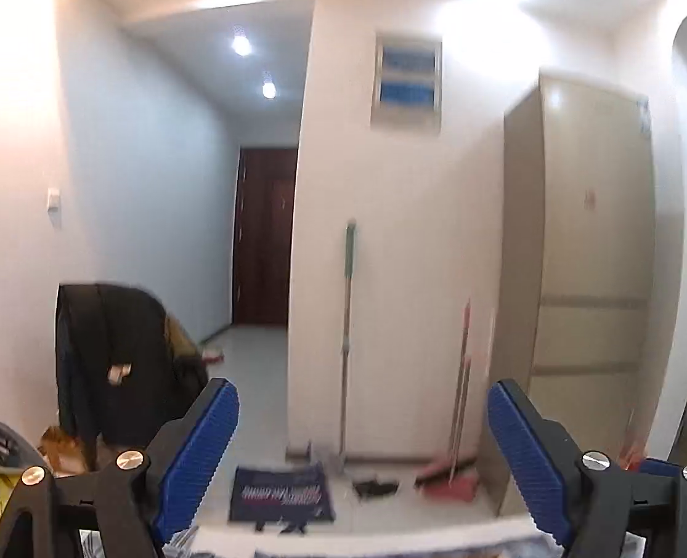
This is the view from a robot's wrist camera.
I want to know how far point x=243, y=22 is from the camera. Report lengths in meters. A rough figure will do. Leave out the unit.
1.8
In terms of distance from the camera, does point x=127, y=212 exceed point x=598, y=225? (yes/no)
yes
Which of these two is further from the camera: point x=81, y=122, point x=400, y=529?
point x=81, y=122
Distance from camera to point x=265, y=10: does it exceed 2.4 metres? (yes/no)
no
I'd like the distance from the camera to point x=68, y=159. Report lengths in meters. A rough figure will do. Leave out the unit.
1.6
